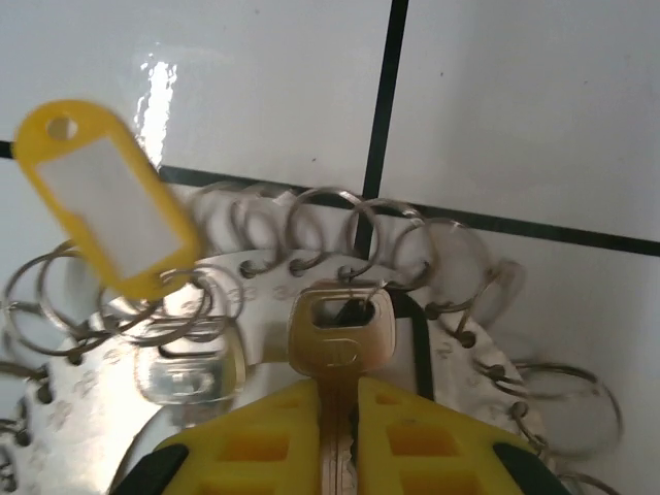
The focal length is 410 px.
With left and right reversed by mistake, which of the yellow tag at (108, 197) or the brass key at (335, 345) would be picked as 'the one on the left'? the brass key
If you index the photo as a matrix with rows counted from the top, does the yellow tag at (108, 197) sit in an earlier row than the silver key at (187, 372)? yes
Which way should I push the brass key at (335, 345) to get it farther from the silver key at (187, 372): left or right, from the camera's view? right
Using screen coordinates where y increases downward, is the dy needed to move a cursor from the yellow tag at (108, 197) to the brass key at (335, 345) positive or negative? positive
